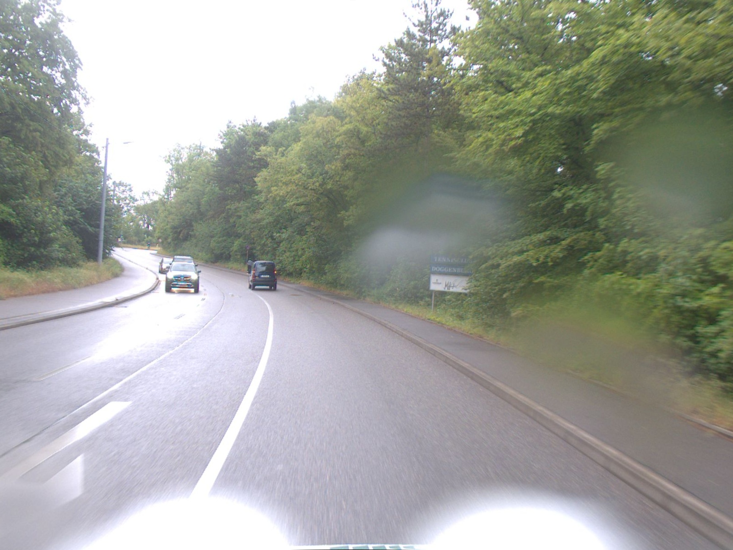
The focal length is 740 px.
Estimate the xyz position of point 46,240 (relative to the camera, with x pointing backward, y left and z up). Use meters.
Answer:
(-32.93, 14.38, 1.49)

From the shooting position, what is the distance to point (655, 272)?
38.2ft

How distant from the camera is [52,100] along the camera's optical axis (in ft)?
136

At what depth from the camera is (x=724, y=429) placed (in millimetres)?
6939

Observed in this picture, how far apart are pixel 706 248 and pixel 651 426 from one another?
3.89 m

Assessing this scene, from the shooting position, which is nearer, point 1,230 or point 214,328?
point 214,328

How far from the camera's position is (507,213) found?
22.6 m

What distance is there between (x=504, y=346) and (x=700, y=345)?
512 centimetres

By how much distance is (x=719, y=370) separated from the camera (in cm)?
947

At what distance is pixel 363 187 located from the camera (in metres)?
33.6

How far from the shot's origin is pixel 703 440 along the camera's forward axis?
6.73 meters

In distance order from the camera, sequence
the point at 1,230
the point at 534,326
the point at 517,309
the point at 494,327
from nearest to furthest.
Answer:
the point at 517,309 → the point at 534,326 → the point at 494,327 → the point at 1,230

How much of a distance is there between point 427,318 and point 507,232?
14.8ft

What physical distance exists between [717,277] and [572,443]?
4.73 metres

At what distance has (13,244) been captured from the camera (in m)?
32.0

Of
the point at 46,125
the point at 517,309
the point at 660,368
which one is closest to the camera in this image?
the point at 660,368

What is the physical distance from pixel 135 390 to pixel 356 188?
30860mm

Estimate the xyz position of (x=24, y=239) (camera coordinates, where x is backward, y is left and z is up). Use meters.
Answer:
(-32.45, 15.18, 1.52)

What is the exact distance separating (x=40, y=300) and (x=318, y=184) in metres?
17.9

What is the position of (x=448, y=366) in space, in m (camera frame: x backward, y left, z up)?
(-12.55, -1.39, -1.47)

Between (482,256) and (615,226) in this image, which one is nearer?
(615,226)

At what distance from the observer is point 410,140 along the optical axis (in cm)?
3429

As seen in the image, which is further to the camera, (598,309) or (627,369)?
(598,309)
